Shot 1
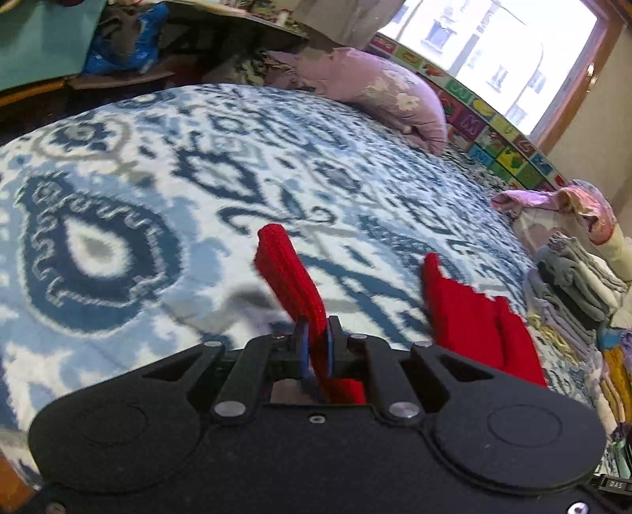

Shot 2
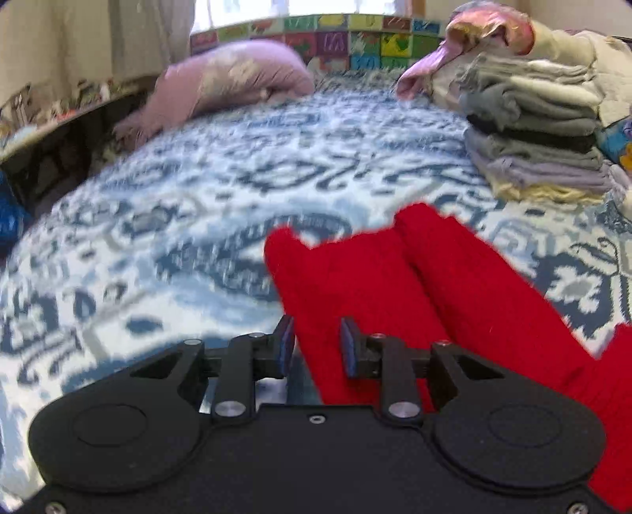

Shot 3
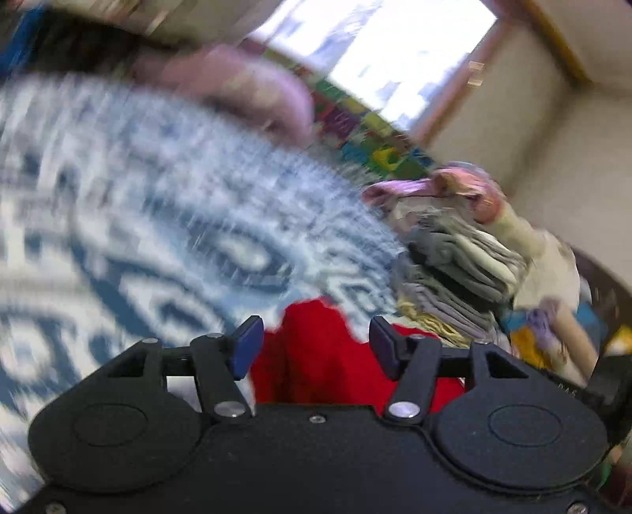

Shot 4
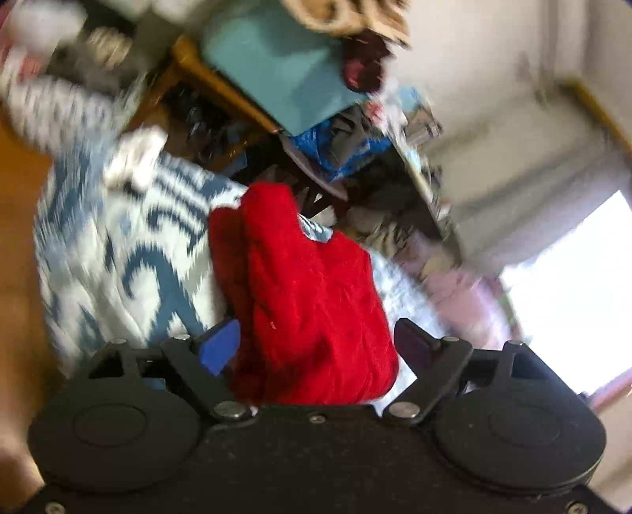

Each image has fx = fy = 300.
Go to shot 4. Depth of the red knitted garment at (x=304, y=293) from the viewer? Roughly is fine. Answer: Somewhere near 0.22 meters.
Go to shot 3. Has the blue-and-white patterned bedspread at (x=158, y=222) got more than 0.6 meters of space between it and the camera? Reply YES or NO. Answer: NO.
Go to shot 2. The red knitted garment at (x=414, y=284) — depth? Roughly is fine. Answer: Depth: 0.22 meters.
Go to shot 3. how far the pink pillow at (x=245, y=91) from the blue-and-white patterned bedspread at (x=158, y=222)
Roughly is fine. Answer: Estimated: 0.89 meters.
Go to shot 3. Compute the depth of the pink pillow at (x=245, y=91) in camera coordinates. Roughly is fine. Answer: Close to 0.96 meters.
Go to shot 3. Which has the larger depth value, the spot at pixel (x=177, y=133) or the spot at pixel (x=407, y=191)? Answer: The spot at pixel (x=407, y=191), I'd say.
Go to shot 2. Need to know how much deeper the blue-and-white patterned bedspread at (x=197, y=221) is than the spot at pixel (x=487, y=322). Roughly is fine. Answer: 0.19 meters more distance.
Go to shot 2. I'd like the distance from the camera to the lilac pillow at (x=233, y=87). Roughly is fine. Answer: Roughly 0.88 meters.
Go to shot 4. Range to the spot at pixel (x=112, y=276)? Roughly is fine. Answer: The camera is 0.19 meters from the spot at pixel (x=112, y=276).
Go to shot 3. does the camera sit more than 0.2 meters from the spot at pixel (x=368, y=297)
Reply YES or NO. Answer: YES.
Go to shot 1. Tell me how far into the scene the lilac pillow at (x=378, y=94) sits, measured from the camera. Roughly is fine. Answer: Around 1.02 meters.
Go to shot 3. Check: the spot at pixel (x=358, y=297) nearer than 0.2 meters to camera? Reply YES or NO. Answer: NO.
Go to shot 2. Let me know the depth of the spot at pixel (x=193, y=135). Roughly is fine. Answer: 0.75 meters.
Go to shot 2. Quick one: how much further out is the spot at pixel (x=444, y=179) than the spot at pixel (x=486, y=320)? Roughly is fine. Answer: The gap is 0.22 meters.
